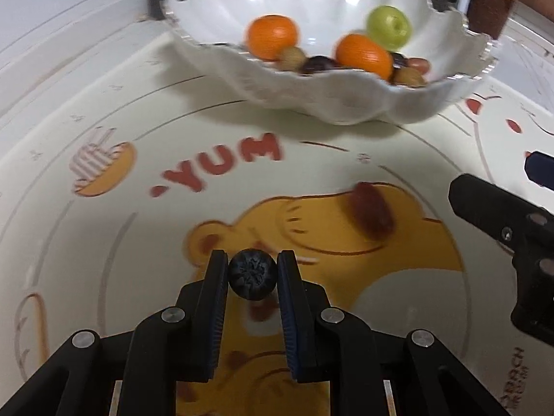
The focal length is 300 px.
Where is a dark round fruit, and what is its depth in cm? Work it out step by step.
Pixel: (251, 268)
Endpoints: (252, 248), (252, 300)
Size in pixels = 300 - 248 = 52 px
Physical size: about 2.1 cm
Distance from the camera = focal length * physical size / size in pixels = 300 * 2.1 / 52 = 12.1 cm
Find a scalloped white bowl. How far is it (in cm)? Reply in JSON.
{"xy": [329, 5], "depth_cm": 30.6}
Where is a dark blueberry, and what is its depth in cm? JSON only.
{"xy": [316, 64], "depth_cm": 20.4}
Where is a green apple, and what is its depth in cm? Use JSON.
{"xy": [389, 27], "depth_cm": 23.9}
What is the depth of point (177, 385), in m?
0.108
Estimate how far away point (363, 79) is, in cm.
12.4
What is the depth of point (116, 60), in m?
0.288
